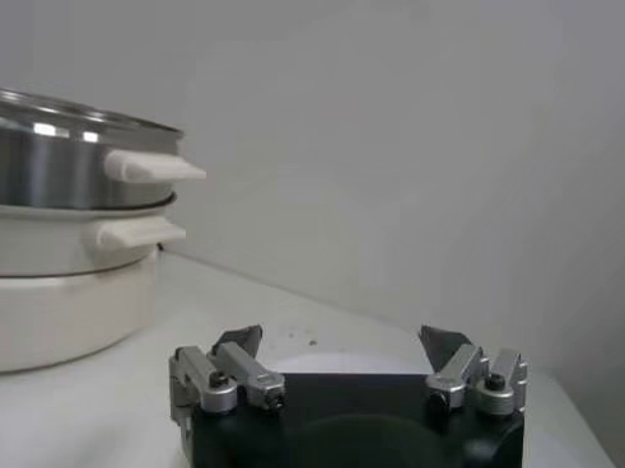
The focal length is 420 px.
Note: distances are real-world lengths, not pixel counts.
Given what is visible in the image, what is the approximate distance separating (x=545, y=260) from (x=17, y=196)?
62.3 cm

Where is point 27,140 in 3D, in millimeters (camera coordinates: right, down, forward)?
(-204, -67, 301)

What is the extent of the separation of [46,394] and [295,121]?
0.478 meters

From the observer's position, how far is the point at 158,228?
1.290 ft

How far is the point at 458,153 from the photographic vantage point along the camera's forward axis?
59.7cm

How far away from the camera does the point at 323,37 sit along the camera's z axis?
62.2 centimetres

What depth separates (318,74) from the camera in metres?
0.633

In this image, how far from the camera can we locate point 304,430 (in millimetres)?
133

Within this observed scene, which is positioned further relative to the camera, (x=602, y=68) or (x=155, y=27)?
(x=155, y=27)

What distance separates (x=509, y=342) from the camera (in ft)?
2.039

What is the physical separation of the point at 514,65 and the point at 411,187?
8.44 inches

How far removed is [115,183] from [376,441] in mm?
311

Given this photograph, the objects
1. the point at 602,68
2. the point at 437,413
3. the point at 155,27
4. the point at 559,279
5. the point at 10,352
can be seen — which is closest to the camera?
the point at 437,413

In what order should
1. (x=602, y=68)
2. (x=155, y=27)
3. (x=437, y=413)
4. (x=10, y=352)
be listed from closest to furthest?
(x=437, y=413)
(x=10, y=352)
(x=602, y=68)
(x=155, y=27)

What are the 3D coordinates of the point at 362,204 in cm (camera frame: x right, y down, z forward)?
(7.7, -4.6, 64.5)

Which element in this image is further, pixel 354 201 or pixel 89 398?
pixel 354 201

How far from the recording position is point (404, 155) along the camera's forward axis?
61.8 centimetres

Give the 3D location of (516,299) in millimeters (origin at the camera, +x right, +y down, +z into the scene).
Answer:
(303, 97, 609)

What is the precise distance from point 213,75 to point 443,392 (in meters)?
0.650

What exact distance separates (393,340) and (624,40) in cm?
49.8

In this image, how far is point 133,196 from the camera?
0.377 m

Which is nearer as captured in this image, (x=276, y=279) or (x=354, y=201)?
(x=354, y=201)

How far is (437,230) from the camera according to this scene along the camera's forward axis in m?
0.622
